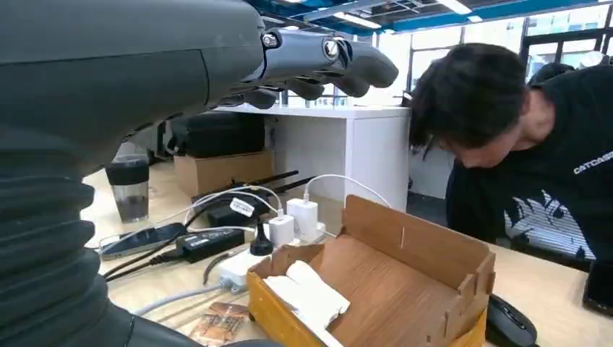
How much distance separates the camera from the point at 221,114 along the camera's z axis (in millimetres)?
829

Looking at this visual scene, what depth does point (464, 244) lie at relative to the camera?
314 millimetres

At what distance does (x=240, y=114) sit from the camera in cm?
85.5

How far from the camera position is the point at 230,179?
0.856 m

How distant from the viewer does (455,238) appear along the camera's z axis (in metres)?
0.319
